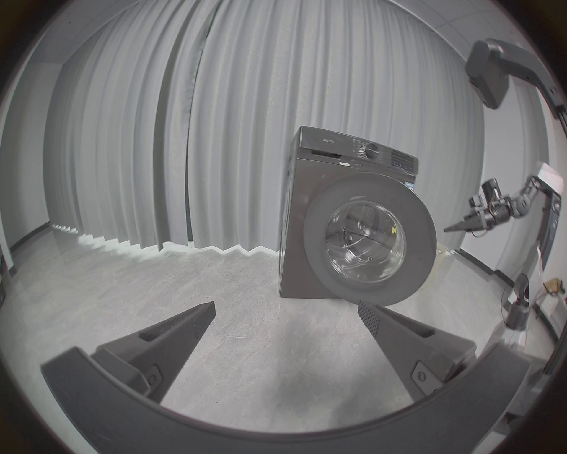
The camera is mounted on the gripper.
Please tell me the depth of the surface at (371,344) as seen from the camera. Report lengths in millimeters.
~552 millimeters

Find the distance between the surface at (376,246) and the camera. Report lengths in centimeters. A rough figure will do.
~71 centimeters

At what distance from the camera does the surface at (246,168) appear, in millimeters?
~1006 millimeters

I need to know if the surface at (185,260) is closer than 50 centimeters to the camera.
No

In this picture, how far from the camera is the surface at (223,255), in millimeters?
~1168 millimeters

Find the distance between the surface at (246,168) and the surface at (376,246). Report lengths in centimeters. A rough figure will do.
~94 centimeters

